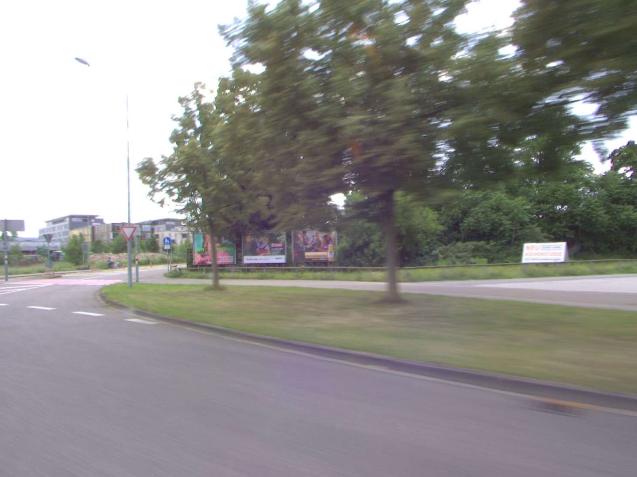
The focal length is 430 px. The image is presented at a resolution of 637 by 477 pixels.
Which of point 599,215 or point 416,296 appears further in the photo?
point 599,215

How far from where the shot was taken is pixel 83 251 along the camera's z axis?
6722 centimetres

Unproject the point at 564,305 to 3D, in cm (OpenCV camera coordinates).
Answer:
(717, 187, 1202)

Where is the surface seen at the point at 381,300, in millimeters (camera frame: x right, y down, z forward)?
(2024, 1915, 13438)

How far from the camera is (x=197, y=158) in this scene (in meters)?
16.8

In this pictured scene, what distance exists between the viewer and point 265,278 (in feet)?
86.6

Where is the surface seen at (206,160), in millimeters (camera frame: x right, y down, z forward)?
(-4559, -3081, 17774)

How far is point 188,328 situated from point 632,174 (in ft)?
144

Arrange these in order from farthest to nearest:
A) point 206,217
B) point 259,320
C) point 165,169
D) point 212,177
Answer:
point 165,169
point 206,217
point 212,177
point 259,320

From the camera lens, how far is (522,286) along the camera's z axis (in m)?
17.9

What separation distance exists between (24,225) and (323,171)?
2988 cm

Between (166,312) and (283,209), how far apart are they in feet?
18.4

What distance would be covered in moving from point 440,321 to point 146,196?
14420 millimetres

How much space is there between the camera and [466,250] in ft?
110

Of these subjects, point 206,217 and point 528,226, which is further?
point 528,226

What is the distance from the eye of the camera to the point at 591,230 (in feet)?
123

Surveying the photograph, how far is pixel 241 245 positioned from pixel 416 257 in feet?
53.0

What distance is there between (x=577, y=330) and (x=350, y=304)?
6.49 meters

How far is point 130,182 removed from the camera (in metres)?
22.2

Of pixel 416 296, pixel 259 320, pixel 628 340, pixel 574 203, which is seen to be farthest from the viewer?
pixel 574 203

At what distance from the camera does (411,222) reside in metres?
31.5

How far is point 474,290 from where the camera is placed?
54.1 feet

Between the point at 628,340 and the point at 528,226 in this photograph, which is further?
the point at 528,226
